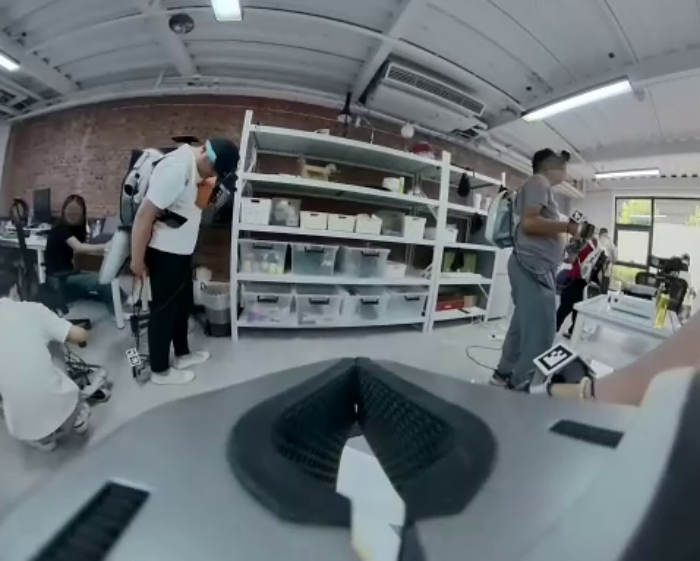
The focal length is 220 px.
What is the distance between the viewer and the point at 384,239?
2.004 m

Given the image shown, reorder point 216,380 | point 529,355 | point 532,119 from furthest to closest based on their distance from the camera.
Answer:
point 532,119, point 216,380, point 529,355

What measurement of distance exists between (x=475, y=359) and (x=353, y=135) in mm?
2591

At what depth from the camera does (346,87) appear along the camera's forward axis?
2.089m

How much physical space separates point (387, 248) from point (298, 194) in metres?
1.217

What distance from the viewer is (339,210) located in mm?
2359

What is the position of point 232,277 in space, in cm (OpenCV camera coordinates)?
(-97.5, -0.8, 170.9)

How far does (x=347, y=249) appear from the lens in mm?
1932

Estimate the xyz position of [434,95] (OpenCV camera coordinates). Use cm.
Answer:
(86.9, -184.8, 170.3)

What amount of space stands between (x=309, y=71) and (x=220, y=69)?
3.524ft

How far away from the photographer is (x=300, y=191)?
206.3cm

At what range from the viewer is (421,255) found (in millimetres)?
2753

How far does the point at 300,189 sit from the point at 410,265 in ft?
5.295

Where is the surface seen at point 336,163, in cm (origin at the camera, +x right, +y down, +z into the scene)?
(-15.6, -130.2, 224.3)

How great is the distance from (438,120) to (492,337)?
2.641 metres

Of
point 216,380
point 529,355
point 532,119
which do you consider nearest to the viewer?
point 529,355

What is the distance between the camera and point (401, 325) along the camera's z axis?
2.484m

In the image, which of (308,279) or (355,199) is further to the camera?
(355,199)

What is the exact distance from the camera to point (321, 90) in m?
2.171

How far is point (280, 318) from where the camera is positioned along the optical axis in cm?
189.4

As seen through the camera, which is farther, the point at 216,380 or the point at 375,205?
the point at 375,205

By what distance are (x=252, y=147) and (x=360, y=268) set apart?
5.187ft

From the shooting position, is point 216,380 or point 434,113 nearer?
point 216,380
